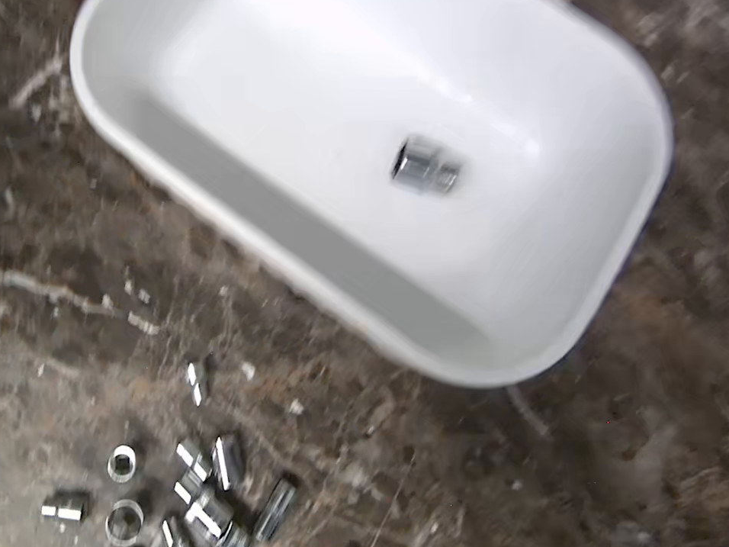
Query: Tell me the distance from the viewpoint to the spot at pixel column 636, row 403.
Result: Roughly 30.0 centimeters from the viewpoint.
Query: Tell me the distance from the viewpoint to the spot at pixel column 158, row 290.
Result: Roughly 25.6 centimeters from the viewpoint.
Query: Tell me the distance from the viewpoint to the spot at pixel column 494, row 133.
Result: Roughly 31.0 centimeters from the viewpoint.
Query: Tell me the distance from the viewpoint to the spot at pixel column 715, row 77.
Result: Roughly 36.0 centimeters from the viewpoint.
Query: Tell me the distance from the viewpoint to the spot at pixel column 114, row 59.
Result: Roughly 23.2 centimeters from the viewpoint.
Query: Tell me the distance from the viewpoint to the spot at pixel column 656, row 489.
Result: Roughly 29.1 centimeters from the viewpoint.
